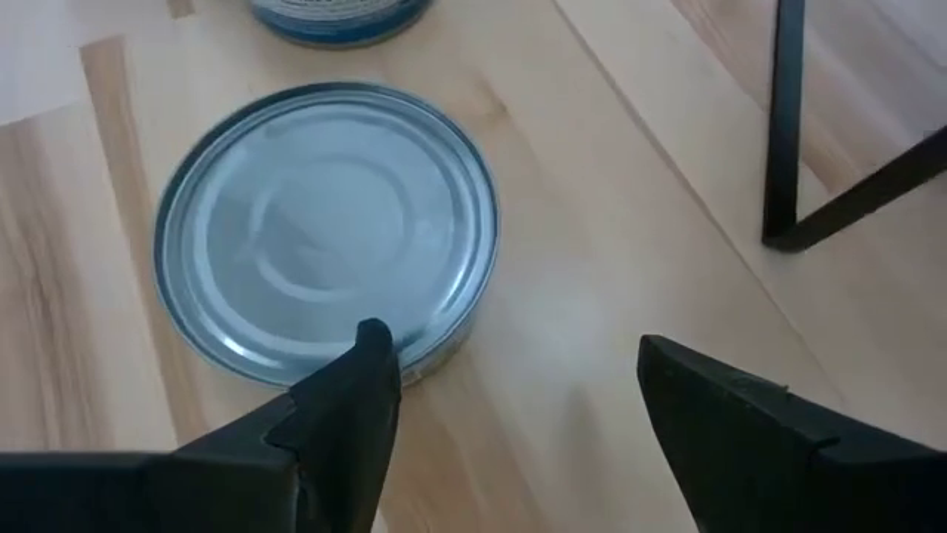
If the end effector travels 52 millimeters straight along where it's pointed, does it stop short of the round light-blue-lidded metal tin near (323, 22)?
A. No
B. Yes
B

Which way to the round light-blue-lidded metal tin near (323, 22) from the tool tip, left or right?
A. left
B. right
A

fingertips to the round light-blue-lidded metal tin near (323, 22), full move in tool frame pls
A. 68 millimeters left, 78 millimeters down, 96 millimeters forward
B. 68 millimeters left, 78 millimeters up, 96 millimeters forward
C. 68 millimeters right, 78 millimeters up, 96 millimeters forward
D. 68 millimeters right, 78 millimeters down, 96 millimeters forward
B

